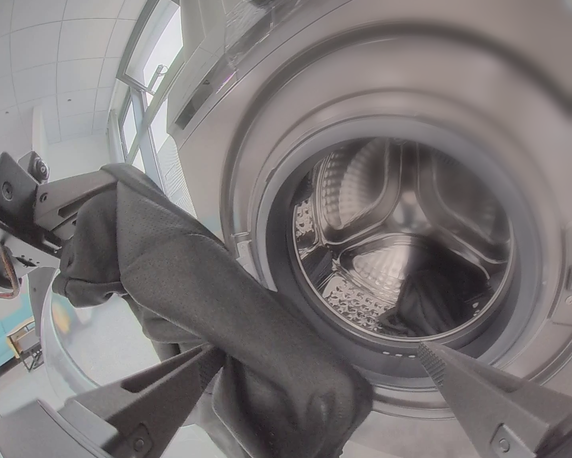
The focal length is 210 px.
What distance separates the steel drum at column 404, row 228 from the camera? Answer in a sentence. That's 0.406 m.
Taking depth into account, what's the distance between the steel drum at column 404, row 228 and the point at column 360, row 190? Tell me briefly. Just about 0.133 m.
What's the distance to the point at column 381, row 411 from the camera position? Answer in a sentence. That's 0.223 m.
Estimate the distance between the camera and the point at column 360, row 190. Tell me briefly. About 0.461 m from the camera.
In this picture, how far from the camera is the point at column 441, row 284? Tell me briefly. 0.316 m from the camera.
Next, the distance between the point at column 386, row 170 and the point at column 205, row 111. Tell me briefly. roughly 0.353 m
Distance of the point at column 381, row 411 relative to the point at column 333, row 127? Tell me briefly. roughly 0.381 m
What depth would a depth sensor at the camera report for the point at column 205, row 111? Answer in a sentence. The point at column 205, row 111 sits about 0.258 m away.
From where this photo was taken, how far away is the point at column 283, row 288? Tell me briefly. Roughly 0.297 m.
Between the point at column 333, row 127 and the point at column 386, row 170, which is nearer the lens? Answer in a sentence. The point at column 333, row 127 is the nearer one.
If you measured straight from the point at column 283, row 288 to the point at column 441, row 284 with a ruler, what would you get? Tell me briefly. 0.296 m
